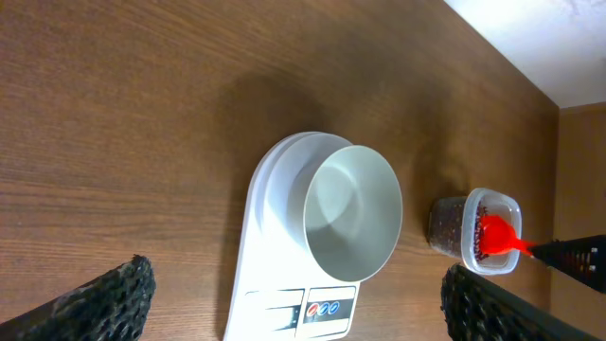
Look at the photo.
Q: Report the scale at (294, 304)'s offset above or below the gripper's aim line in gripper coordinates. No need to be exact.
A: down by 7 inches
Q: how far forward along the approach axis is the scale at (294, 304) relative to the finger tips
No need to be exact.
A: 6 inches
